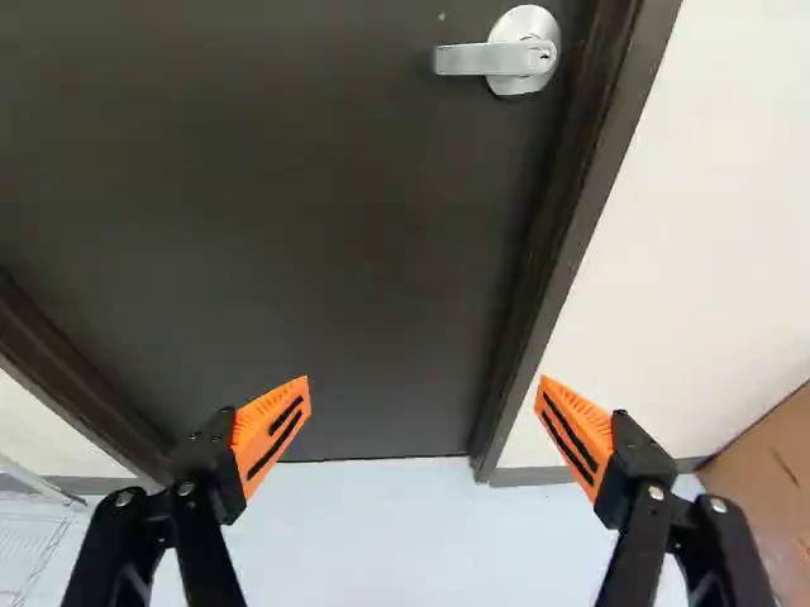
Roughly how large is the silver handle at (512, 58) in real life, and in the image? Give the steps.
Actual span ≈ 12.1 cm
Endpoints: (434, 63), (555, 56)
Span in the image = √((555 - 434)² + (63 - 56)²) = 121 px
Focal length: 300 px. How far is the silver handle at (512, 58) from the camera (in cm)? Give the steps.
Depth = focal length · actual span / span in the image = 300 · 12.1 / 121 = 30.0 cm
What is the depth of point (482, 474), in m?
0.896
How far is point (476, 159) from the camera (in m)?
0.417
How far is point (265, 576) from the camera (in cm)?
75.9
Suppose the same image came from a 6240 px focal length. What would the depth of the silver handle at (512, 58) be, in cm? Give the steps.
Depth = focal length · actual span / span in the image = 6240 · 12.1 / 121 = 624.0 cm
